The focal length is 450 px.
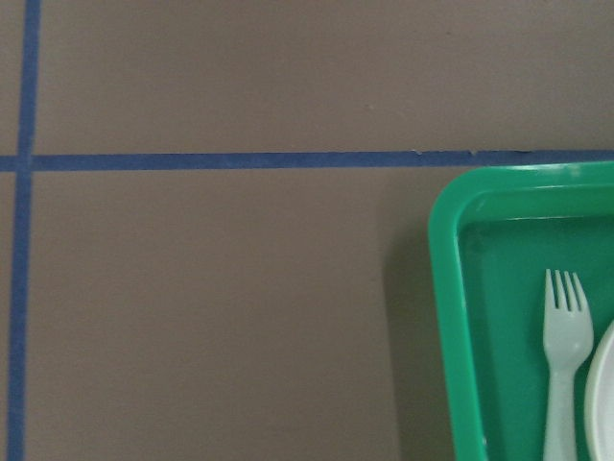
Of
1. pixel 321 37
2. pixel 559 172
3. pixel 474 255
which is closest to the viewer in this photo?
pixel 559 172

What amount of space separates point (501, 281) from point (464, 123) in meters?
0.10

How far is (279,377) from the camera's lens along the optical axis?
25.1cm

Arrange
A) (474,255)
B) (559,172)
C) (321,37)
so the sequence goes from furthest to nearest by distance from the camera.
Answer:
(321,37)
(474,255)
(559,172)

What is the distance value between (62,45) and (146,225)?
0.13m

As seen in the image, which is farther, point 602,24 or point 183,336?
point 602,24

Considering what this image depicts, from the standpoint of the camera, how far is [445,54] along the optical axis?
0.28 m

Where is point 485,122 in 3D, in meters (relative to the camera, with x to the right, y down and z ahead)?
(0.110, -0.068, 0.274)

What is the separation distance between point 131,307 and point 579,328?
0.25 metres

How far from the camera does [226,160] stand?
10.59 inches

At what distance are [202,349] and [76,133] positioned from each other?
0.15m

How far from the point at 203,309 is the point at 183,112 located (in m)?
0.12

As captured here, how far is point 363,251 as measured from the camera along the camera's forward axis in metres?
0.26

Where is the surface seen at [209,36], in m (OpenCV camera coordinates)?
(-0.061, -0.123, 0.280)

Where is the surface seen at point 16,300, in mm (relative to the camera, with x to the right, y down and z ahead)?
(-167, 39, 256)

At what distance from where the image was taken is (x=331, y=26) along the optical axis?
0.28 m

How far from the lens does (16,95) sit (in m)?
0.27

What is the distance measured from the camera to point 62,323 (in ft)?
0.83

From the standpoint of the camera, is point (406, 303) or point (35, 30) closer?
point (406, 303)

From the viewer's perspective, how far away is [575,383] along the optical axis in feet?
0.81

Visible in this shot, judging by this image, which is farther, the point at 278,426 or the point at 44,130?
the point at 44,130

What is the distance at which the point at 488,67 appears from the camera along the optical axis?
27.9cm

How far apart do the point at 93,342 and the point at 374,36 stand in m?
0.25
